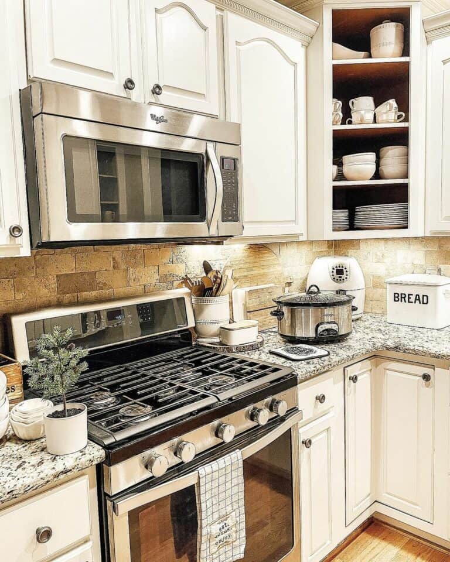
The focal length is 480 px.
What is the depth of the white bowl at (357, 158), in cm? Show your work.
Opposite edges: (342, 158), (375, 157)
Actual size ~ 16.9 cm
Apparent size = sqrt((375 - 342)**2 + (158 - 157)**2) = 33 px
Depth = focal length * actual size / apparent size = 480 * 16.9 / 33 = 245.8 cm
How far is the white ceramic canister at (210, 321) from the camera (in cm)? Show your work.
Opposite edges: (211, 297), (211, 341)
Actual size ~ 19.2 cm
Apparent size = 341 - 297 = 44 px
Depth = focal length * actual size / apparent size = 480 * 19.2 / 44 = 209.5 cm
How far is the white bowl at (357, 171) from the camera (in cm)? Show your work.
Opposite edges: (342, 173), (375, 171)
Actual size ~ 16.5 cm
Apparent size = sqrt((375 - 342)**2 + (173 - 171)**2) = 33 px
Depth = focal length * actual size / apparent size = 480 * 16.5 / 33 = 240.0 cm
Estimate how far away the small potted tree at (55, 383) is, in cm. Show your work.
Opposite edges: (56, 326), (56, 455)
Actual size ~ 31.9 cm
Apparent size = 455 - 326 = 129 px
Depth = focal length * actual size / apparent size = 480 * 31.9 / 129 = 118.7 cm
